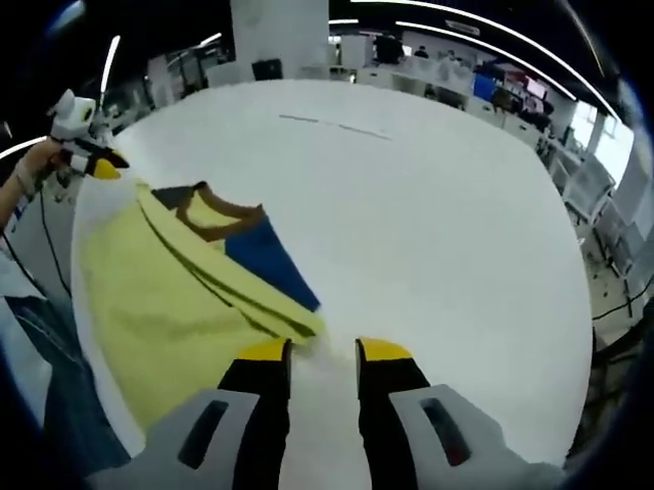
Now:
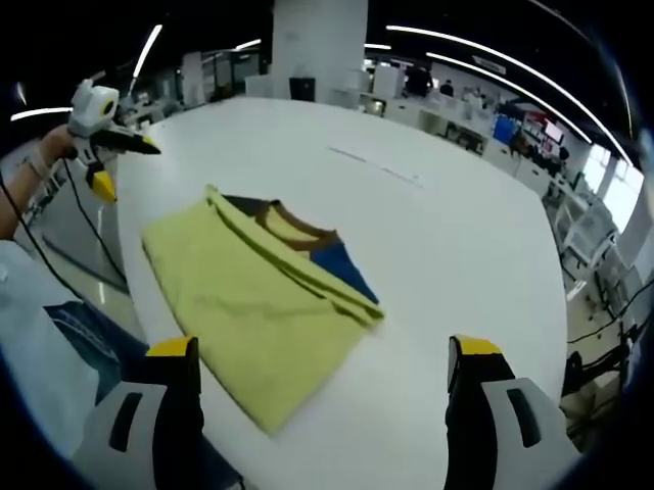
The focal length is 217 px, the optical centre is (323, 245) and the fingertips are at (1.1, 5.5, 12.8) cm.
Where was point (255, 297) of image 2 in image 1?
[164, 309]
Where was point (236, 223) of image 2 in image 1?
[153, 220]
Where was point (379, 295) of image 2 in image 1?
[319, 293]
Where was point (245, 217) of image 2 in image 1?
[165, 211]
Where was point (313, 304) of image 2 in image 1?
[221, 316]
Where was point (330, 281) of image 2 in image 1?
[238, 282]
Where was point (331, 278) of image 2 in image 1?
[243, 275]
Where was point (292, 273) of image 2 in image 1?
[200, 274]
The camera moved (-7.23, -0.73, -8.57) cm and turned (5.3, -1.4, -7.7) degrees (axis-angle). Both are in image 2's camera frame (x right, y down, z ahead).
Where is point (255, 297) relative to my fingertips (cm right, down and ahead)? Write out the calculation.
Same point in image 1: (164, 309)
Lens distortion: too large to triangulate
Depth by eye ≈ 23.2 cm
Right of the camera ≈ -7.6 cm
Down from the camera ≈ 5.9 cm
From the fingertips = (right, down, depth) − fingertips = (-7.6, 5.9, 23.2) − (1.1, 5.5, 12.8) = (-8.7, 0.4, 10.4) cm
Between the fingers? no
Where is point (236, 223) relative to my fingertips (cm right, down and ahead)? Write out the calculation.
Same point in image 1: (153, 220)
Lens distortion: too large to triangulate
Depth by eye ≈ 30.3 cm
Right of the camera ≈ -12.9 cm
Down from the camera ≈ -3.3 cm
From the fingertips = (right, down, depth) − fingertips = (-12.9, -3.3, 30.3) − (1.1, 5.5, 12.8) = (-14.0, -8.8, 17.5) cm
Between the fingers? no
